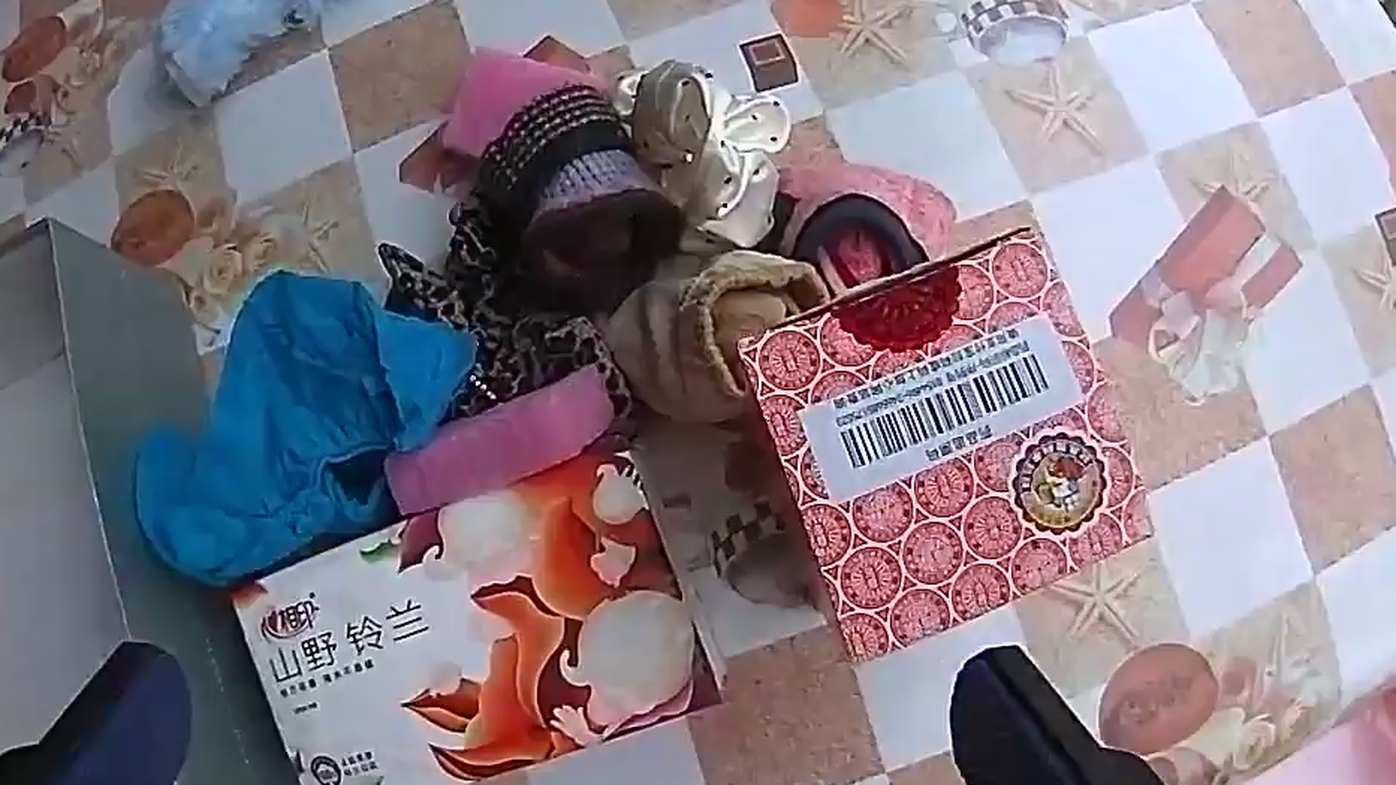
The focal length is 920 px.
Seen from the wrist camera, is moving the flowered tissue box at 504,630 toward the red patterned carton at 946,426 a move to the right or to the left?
right
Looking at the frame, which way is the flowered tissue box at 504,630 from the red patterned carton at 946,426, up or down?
down
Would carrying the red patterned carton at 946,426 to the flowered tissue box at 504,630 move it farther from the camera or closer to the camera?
farther
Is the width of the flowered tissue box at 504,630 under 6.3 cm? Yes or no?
no
